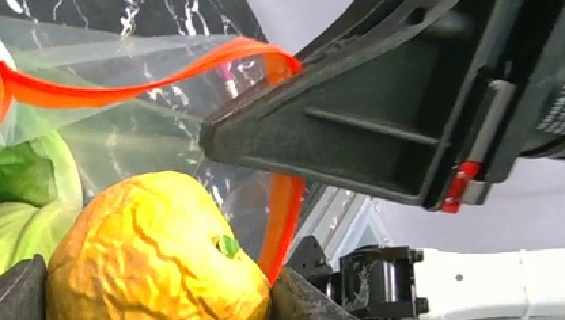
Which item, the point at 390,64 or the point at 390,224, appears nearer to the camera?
the point at 390,64

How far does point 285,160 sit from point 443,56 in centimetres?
6.4

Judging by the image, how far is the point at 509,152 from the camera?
223mm

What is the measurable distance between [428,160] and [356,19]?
2.26 inches

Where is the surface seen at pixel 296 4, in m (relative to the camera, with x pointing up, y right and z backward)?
(0.195, 0.014, -0.773)

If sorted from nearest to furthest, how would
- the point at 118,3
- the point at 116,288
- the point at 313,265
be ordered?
1. the point at 116,288
2. the point at 118,3
3. the point at 313,265

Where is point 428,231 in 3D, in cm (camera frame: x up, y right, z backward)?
(-10.1, 19.8, -86.9)

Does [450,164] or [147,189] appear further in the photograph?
[450,164]

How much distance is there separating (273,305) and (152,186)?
43 millimetres

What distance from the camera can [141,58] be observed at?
0.663 feet

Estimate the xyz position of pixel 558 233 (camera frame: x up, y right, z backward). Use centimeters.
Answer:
(-9.4, 33.5, -79.9)

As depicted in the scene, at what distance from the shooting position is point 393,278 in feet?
1.823

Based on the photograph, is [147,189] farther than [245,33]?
No

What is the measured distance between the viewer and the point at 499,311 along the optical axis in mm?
529

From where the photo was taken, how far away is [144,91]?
7.40 inches

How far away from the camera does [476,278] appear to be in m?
0.543

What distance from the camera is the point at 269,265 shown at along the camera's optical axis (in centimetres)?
22.4

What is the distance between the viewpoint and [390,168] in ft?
0.743

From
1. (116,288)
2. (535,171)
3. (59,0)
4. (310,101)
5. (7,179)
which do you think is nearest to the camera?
(116,288)

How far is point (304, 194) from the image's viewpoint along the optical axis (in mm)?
743

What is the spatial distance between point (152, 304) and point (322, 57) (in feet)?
0.402

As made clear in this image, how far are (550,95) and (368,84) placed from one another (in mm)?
67

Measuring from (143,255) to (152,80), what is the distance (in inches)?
3.27
